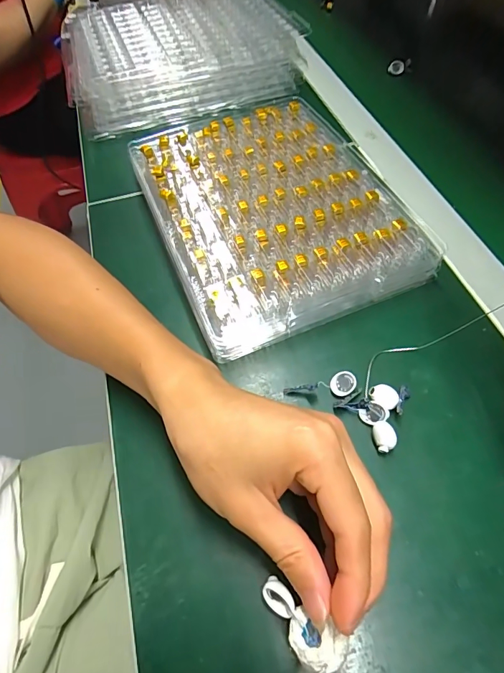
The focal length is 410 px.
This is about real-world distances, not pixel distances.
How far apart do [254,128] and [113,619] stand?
1.592 ft

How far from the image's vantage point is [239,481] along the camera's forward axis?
201 millimetres

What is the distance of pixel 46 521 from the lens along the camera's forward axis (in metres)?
0.41

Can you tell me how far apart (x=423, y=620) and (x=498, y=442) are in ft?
0.39

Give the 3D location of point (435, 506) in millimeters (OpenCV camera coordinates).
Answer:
(111, 102, 250)

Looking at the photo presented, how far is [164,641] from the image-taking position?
22.2 centimetres

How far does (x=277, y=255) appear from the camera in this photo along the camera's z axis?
32.0cm

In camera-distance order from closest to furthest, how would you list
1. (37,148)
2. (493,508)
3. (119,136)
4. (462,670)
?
(462,670) < (493,508) < (119,136) < (37,148)

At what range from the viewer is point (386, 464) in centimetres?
26.5

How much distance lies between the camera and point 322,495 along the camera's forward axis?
0.19 meters

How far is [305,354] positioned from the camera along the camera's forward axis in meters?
0.31

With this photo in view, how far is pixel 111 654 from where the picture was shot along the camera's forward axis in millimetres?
345

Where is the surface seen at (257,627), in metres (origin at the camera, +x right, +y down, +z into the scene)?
(0.003, 0.154, 0.222)

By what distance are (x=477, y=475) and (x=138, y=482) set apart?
21.6cm

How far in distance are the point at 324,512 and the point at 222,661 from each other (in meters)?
0.10

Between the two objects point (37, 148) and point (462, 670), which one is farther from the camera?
point (37, 148)

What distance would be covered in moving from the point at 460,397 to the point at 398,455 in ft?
0.21

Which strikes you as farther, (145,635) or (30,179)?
(30,179)

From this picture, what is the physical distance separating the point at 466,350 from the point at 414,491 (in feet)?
0.38

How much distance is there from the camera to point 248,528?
0.20 meters

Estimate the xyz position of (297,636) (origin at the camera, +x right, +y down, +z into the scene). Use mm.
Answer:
(22, 143, 199)

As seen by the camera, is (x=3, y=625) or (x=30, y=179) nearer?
(x=3, y=625)

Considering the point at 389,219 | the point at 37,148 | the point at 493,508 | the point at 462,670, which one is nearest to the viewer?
the point at 462,670
